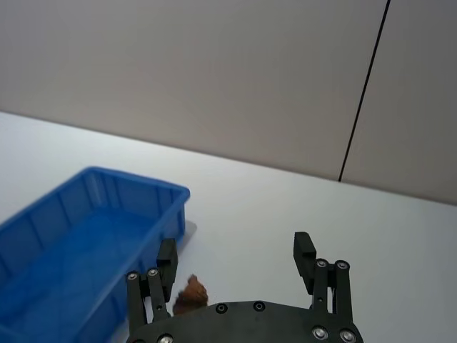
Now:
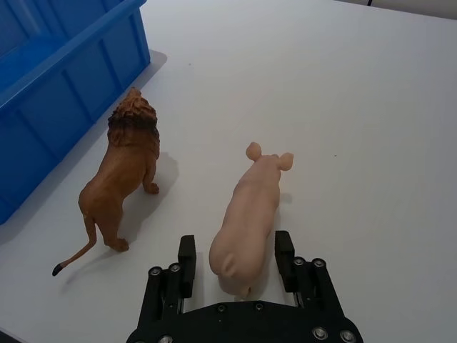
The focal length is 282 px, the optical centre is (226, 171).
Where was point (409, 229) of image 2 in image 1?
out of view
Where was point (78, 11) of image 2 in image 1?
[136, 194]
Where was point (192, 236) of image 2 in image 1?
out of view
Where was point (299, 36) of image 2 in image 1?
[293, 206]
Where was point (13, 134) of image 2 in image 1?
[107, 308]
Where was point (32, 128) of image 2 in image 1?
[116, 301]
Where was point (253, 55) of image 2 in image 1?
[261, 223]
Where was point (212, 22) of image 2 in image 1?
[227, 194]
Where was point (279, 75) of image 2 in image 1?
[282, 241]
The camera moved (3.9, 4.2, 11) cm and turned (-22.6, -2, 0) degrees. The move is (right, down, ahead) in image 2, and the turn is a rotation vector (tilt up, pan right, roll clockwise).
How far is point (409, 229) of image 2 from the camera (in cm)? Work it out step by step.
Same point in image 1: out of view, so can't triangulate
Estimated depth ~ 19.6 cm
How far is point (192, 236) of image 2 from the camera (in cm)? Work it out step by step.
Same point in image 1: out of view, so can't triangulate
Estimated depth ~ 16.7 cm
